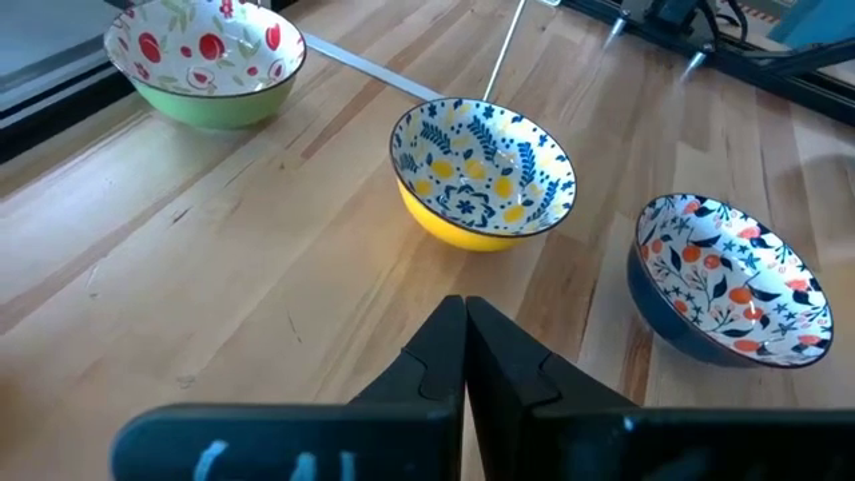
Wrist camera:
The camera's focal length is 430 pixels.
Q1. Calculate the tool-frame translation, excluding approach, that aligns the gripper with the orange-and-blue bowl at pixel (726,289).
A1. right by 7.6 in, down by 3.0 in

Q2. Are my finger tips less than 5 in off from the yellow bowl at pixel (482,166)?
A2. nope

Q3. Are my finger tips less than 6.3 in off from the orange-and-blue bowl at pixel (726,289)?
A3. nope

